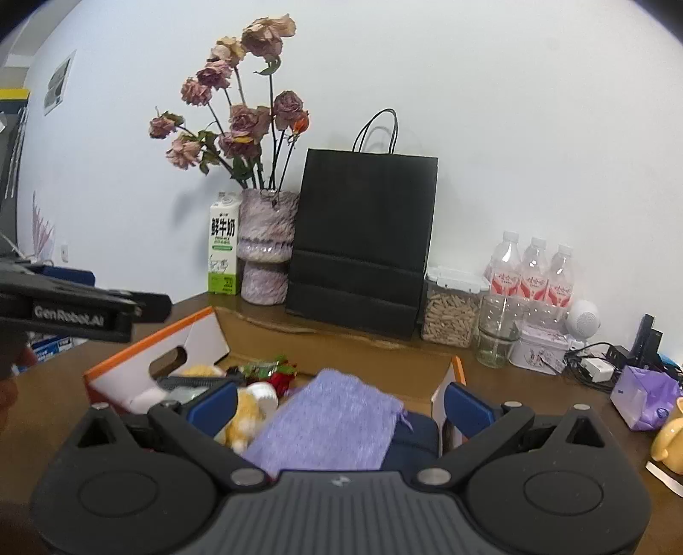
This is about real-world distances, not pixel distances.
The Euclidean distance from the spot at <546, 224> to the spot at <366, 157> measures 15 inches.
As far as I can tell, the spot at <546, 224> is 21 inches from the camera.
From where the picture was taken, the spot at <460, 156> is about 22 inches away.
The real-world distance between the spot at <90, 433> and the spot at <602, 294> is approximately 31 inches.
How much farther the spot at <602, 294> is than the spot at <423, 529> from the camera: 19 inches.
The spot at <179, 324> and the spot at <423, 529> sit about 15 inches from each other.
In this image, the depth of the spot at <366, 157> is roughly 20 inches.
